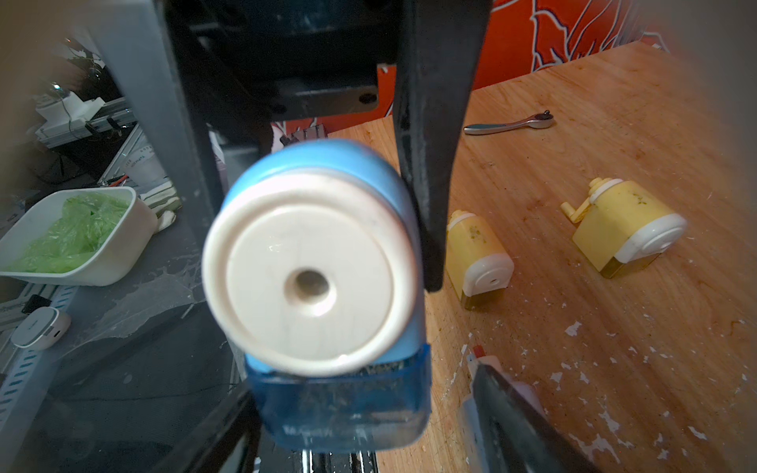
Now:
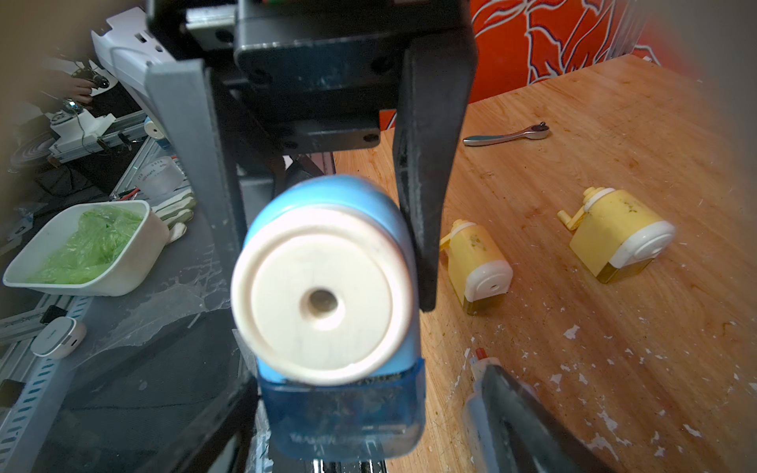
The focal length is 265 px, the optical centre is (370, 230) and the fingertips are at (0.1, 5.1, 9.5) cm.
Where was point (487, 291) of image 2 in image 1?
[486, 285]
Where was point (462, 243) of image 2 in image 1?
[461, 235]
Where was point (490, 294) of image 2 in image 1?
[489, 288]
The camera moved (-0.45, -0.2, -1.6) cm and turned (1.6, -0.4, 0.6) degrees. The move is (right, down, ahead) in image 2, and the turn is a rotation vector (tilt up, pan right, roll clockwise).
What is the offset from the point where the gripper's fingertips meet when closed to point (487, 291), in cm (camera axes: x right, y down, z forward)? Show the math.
Match in image 1: (486, 285)
Lens distortion: small
Without the rotation = (486, 285) rotated by (-1.6, 0.4, -0.6) degrees = (490, 292)
Shift in x = 490 − 487 = 3 px, too small to triangulate
Depth ≈ 28.4 cm
Right of the camera ≈ 12.6 cm
Down from the camera ≈ 6.0 cm
Offset = (right, down, depth) − fingertips = (12.6, 6.0, 28.4) − (0.1, 5.1, 9.5) = (12.5, 0.9, 18.9) cm
Between the fingers? no
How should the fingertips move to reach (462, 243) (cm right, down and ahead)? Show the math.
Match in image 1: (461, 235)
Lens distortion: small
Without the rotation = (461, 235) rotated by (-1.6, 0.4, -0.6) degrees = (463, 241)
Shift in y = 241 − 243 = -2 px, too small to triangulate
Depth ≈ 29.8 cm
Right of the camera ≈ 10.3 cm
Down from the camera ≈ 1.3 cm
Offset = (right, down, depth) − fingertips = (10.3, 1.3, 29.8) − (0.1, 5.1, 9.5) = (10.2, -3.8, 20.3) cm
Between the fingers? no
